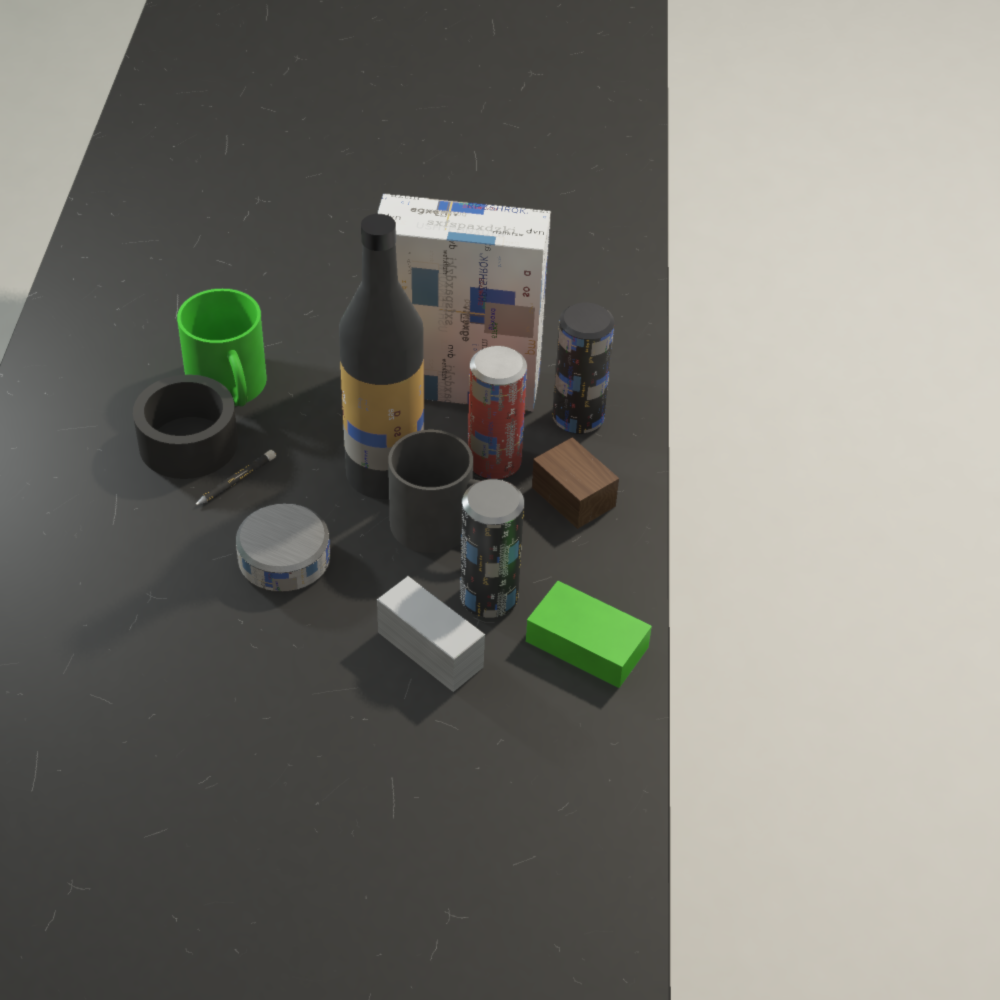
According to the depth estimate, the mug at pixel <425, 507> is 154 centimetres from the camera.
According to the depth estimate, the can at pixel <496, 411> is 158 centimetres from the camera.
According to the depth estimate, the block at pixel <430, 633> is 146 centimetres from the camera.
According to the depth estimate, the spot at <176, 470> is 163 centimetres from the camera.
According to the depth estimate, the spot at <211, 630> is 151 centimetres from the camera.
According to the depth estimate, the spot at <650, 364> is 178 centimetres from the camera.
